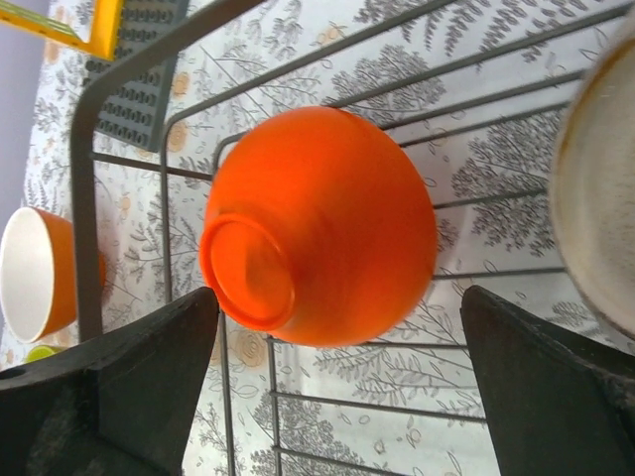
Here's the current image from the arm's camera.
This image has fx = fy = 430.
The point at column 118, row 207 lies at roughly 39.6 centimetres from the camera.
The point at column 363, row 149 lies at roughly 15.9 centimetres from the camera.
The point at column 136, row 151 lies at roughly 38.0 centimetres from the camera.
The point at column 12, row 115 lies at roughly 54.7 centimetres from the camera.
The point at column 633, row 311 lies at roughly 7.6 centimetres from the camera.
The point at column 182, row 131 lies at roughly 34.0 centimetres from the camera.
